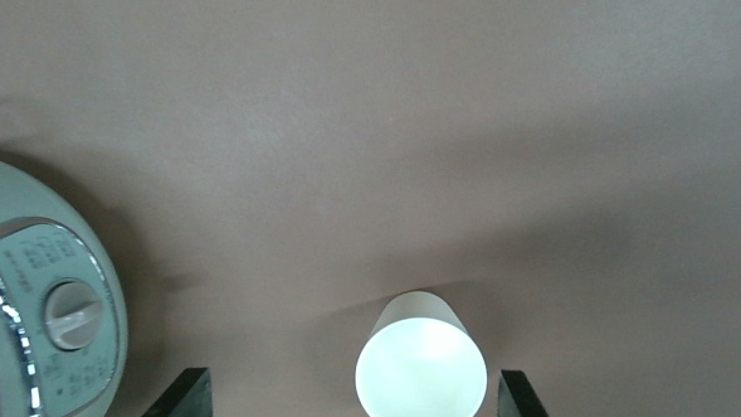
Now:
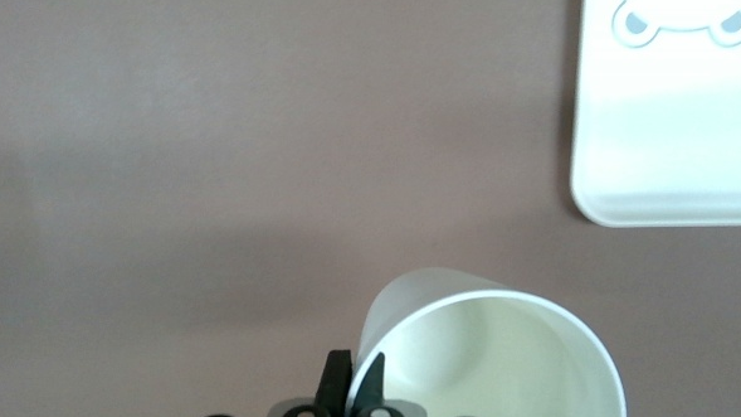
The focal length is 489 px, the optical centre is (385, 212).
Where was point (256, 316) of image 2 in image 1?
[622, 225]
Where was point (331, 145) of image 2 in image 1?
[690, 31]
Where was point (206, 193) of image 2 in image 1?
[566, 102]
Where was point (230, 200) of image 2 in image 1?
[591, 106]
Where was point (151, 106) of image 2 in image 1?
[507, 23]
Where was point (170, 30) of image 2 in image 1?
out of view
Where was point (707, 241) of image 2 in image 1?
out of view
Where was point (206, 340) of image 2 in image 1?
[572, 259]
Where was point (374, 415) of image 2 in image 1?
on the gripper
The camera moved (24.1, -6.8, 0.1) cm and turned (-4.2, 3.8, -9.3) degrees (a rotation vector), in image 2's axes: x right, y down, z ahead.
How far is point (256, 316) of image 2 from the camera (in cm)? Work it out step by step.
In image 1: (622, 225)
Lens distortion: small
With the camera's turn undone = (622, 225) rotated by (4.2, -3.8, 9.3) degrees = (581, 224)
Shift in x = 581 − 256 = 325 px
Pixels from centre = 581 − 385 = 196 px
Depth = (focal length × move right − pixels from centre × move ahead) ÷ shift = (489 × 24.1 − 196 × 0.1) ÷ 325 = (11784.9 − 19.6) ÷ 325 = 11765.3 ÷ 325 = 36.2 cm
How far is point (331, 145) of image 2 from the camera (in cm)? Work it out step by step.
In image 1: (690, 31)
Lens distortion: small
With the camera's turn undone = (690, 31) rotated by (4.2, -3.8, 9.3) degrees = (681, 47)
Shift in x = 681 − 331 = 350 px
Pixels from centre = 681 − 385 = 296 px
Depth = (focal length × move right − pixels from centre × move ahead) ÷ shift = (489 × 24.1 − 296 × 0.1) ÷ 350 = (11784.9 − 29.6) ÷ 350 = 11755.3 ÷ 350 = 33.6 cm
